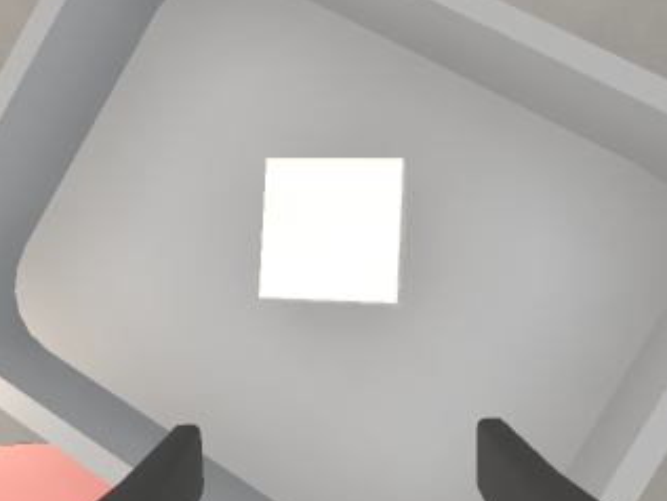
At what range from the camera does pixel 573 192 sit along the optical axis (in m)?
0.205

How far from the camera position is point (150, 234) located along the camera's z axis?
0.746ft

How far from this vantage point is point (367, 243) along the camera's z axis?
0.630ft

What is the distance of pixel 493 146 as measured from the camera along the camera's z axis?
0.694 feet

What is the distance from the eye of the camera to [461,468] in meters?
0.200

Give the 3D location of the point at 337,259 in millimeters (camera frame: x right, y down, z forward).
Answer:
(1, 3, 193)

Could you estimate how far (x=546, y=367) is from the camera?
20.0cm

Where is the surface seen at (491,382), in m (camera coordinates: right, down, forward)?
(0.049, 0.041, 0.202)

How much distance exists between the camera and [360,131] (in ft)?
0.720

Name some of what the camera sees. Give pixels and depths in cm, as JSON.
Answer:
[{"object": "block", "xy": [333, 230], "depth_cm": 19.4}, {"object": "tray", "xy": [325, 413], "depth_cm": 20.9}]

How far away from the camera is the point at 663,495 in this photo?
0.192 m
